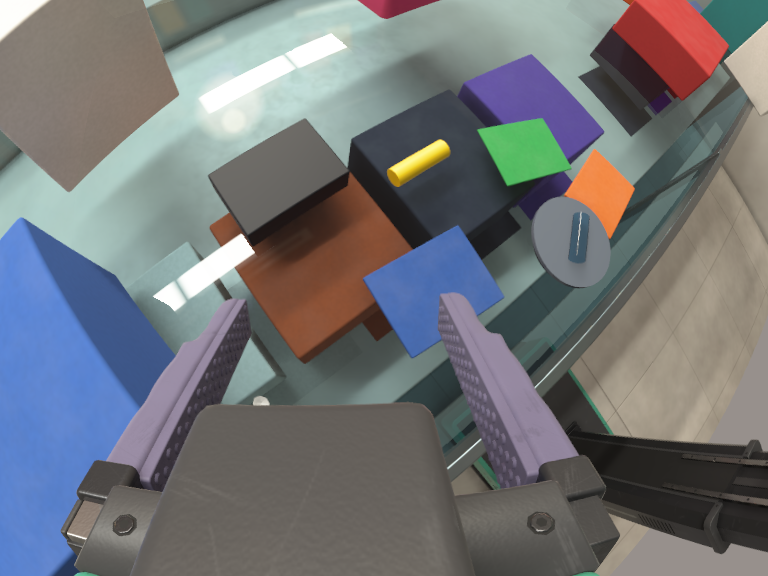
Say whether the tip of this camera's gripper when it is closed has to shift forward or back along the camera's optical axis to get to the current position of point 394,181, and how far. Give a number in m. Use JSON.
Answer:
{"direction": "forward", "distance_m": 0.284}

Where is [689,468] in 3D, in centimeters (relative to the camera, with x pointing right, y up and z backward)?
(57.9, -34.2, -54.6)

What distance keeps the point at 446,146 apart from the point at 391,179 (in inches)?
3.14

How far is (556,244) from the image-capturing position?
1.478ft

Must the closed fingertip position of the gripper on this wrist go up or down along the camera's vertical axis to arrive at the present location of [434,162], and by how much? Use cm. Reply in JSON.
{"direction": "up", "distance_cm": 16.1}

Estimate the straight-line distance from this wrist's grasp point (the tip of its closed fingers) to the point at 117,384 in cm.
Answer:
15.9

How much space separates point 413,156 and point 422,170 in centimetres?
2.0

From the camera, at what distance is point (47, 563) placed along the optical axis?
0.159 m

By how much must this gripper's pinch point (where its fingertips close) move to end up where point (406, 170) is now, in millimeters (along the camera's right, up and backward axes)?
(43, 145, -273)

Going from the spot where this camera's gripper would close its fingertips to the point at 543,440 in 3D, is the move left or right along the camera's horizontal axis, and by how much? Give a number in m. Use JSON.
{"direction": "right", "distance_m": 0.054}

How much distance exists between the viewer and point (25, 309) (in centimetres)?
19.9

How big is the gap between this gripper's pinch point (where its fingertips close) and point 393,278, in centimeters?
26.1

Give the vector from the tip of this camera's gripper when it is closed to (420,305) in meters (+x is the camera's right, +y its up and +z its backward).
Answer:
(0.056, -0.008, -0.256)

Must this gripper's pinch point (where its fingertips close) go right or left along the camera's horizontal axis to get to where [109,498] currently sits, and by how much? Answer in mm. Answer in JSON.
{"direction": "left", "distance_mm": 31}

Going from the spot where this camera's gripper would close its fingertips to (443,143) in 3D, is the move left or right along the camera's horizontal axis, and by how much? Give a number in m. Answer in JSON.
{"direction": "right", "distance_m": 0.089}

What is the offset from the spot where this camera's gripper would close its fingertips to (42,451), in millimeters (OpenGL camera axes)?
(-209, -97, -13)

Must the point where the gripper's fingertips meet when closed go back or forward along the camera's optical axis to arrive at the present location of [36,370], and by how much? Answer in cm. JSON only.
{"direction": "forward", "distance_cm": 2.5}

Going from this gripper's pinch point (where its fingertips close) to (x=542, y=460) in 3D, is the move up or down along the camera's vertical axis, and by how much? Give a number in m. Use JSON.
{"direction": "down", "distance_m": 0.026}

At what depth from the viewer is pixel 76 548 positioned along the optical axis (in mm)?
49
